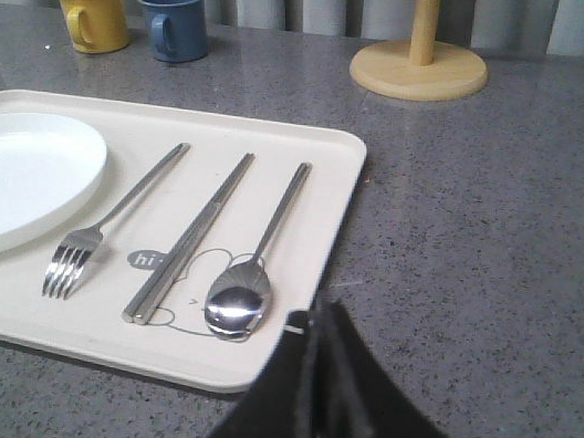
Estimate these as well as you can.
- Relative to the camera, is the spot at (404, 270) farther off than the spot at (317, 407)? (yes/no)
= yes
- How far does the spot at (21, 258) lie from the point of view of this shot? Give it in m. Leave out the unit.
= 0.360
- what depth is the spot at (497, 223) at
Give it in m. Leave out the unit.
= 0.382
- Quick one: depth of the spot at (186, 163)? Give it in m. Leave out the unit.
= 0.450
